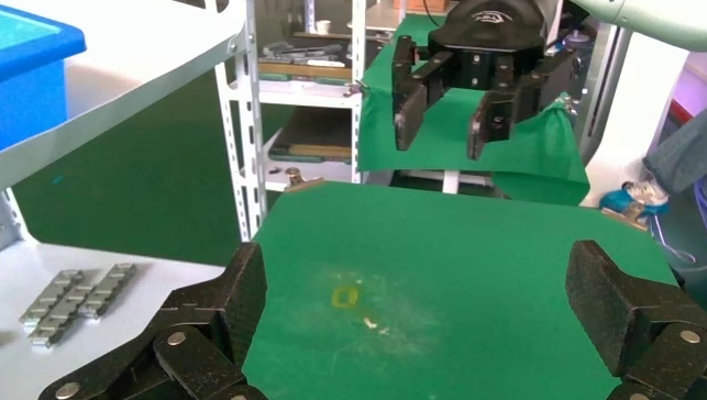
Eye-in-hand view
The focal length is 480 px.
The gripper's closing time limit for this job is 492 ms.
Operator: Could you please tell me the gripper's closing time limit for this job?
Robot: The gripper's closing time limit is 492 ms.
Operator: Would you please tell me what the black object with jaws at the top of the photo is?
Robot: It is a robotic gripper.
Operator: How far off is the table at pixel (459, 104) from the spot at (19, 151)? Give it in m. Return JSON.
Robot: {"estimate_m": 1.20}
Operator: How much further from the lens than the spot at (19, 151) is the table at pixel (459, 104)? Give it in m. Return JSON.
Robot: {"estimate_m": 1.06}
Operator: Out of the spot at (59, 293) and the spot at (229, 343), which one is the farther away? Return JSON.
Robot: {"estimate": "spot at (59, 293)"}
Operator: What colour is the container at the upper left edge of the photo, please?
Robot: Bright blue
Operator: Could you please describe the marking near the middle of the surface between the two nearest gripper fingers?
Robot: There is a small yellow squarish outline, with pale scuffs around it.
